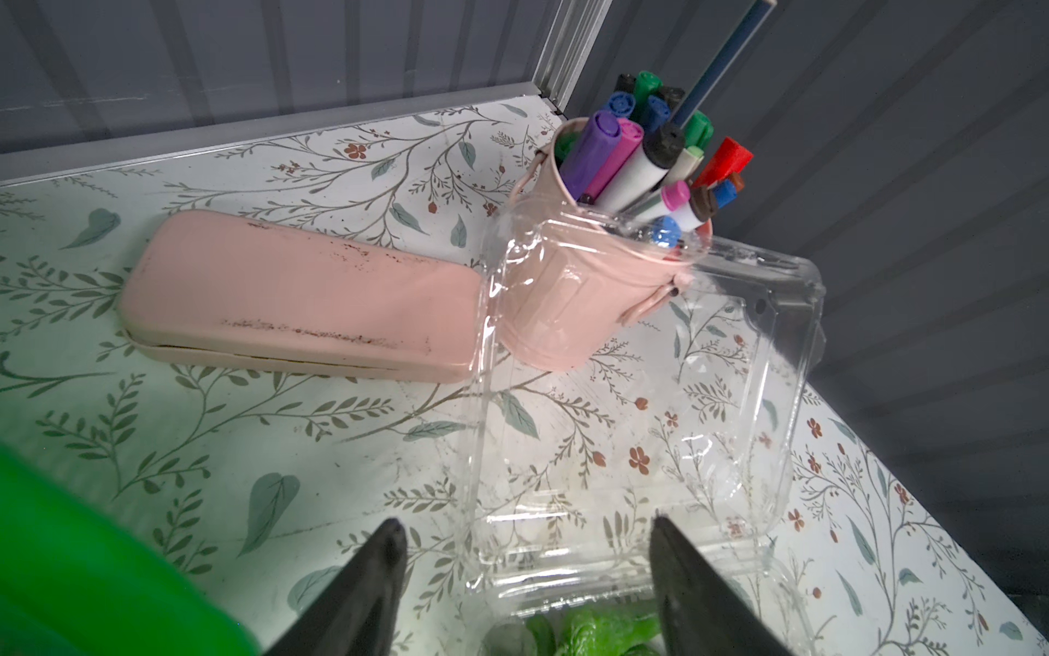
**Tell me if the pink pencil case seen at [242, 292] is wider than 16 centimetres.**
No

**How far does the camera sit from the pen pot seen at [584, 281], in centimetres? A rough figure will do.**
Looks like 18 centimetres.

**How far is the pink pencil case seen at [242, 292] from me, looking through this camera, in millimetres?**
Estimated at 174 millimetres.

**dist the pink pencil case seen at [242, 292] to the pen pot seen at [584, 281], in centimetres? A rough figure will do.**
roughly 16 centimetres

